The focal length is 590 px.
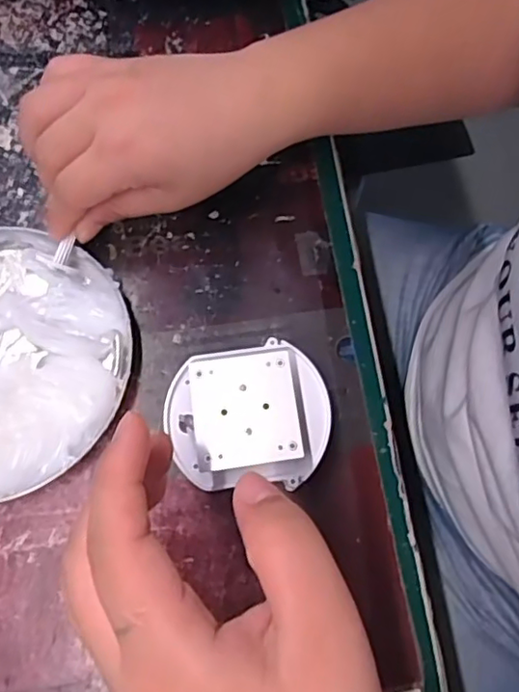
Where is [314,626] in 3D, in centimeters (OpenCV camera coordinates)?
(1.5, 7.4, 16.8)

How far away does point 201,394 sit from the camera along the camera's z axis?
0.815 feet

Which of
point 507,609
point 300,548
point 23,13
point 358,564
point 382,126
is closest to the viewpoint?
point 300,548

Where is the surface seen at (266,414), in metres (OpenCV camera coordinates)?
(0.003, 0.027, 0.247)

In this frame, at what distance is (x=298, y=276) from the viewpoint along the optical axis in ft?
1.006

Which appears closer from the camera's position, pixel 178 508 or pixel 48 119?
pixel 48 119

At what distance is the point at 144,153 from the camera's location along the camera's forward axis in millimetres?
243

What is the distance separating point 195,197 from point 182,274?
48 millimetres

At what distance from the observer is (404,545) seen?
0.912 ft

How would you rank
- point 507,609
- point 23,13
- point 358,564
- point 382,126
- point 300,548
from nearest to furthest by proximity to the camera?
point 300,548
point 358,564
point 382,126
point 23,13
point 507,609

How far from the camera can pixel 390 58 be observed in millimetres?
285

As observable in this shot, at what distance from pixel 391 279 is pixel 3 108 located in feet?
1.061

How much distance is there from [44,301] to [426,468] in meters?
0.295

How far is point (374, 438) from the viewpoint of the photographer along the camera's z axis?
289 millimetres

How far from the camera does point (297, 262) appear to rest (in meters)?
0.309

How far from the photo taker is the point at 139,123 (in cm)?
23.8

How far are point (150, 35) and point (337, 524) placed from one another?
0.965ft

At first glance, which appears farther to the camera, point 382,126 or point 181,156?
point 382,126

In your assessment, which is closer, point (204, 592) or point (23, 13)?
point (204, 592)

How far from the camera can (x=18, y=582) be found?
269 millimetres

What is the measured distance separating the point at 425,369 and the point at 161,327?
225 millimetres

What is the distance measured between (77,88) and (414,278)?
33.2 cm

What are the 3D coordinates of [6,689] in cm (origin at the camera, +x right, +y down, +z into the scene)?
(-10.2, 13.7, 26.0)
